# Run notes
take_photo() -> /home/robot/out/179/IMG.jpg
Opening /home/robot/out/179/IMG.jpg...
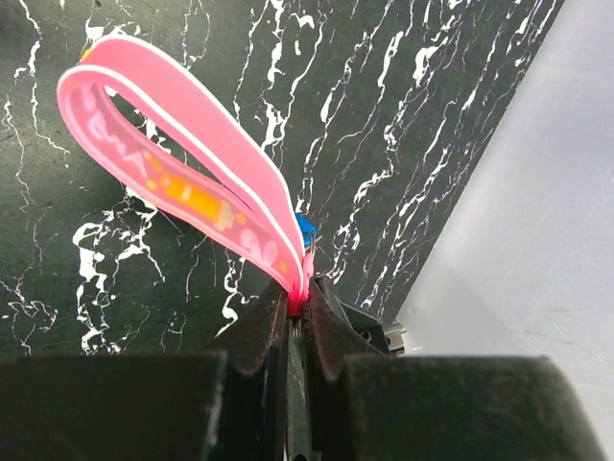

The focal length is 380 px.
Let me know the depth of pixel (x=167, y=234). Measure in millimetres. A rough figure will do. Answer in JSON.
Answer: {"answer_mm": 315}
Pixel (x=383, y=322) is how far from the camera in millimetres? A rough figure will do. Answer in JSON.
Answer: {"answer_mm": 678}
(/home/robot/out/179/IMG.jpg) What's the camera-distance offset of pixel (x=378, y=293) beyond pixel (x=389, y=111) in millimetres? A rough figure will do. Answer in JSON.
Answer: {"answer_mm": 204}
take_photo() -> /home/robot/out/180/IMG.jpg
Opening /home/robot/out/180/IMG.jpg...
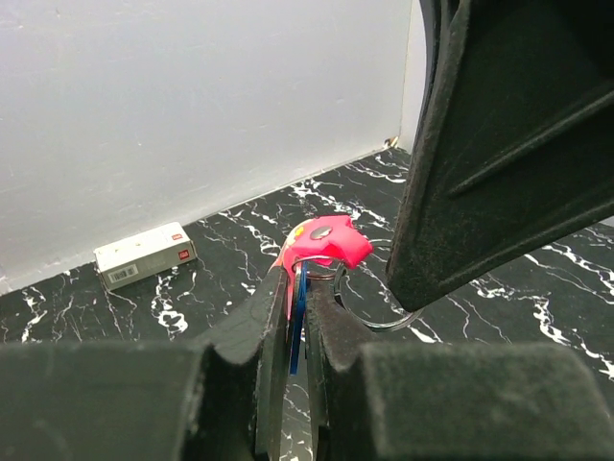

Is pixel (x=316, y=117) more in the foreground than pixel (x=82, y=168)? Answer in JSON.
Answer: {"answer": false}
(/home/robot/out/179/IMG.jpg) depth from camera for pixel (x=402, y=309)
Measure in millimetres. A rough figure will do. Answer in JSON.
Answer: {"answer_mm": 738}
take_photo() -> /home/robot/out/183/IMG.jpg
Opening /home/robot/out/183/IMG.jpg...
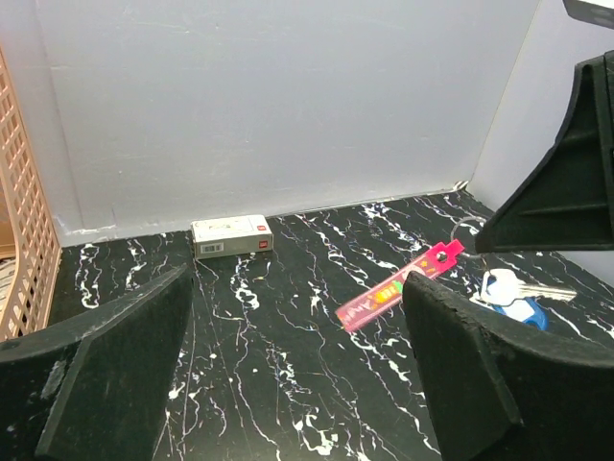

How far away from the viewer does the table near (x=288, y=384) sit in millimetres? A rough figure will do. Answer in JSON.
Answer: {"answer_mm": 383}
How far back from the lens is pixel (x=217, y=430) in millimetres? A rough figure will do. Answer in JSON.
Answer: {"answer_mm": 337}
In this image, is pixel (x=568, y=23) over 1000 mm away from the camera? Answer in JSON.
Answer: {"answer": false}
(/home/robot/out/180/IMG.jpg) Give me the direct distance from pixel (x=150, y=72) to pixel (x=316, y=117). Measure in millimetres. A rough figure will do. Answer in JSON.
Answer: {"answer_mm": 295}
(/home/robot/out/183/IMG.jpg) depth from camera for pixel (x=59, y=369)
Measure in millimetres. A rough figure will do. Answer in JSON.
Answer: {"answer_mm": 72}
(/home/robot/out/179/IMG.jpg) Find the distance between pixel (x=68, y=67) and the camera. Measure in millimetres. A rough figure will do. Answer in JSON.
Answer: {"answer_mm": 217}
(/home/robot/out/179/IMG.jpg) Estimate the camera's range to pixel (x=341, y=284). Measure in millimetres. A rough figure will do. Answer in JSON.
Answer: {"answer_mm": 522}
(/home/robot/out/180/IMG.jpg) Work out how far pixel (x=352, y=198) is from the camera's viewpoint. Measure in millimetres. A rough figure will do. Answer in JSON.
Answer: {"answer_mm": 613}
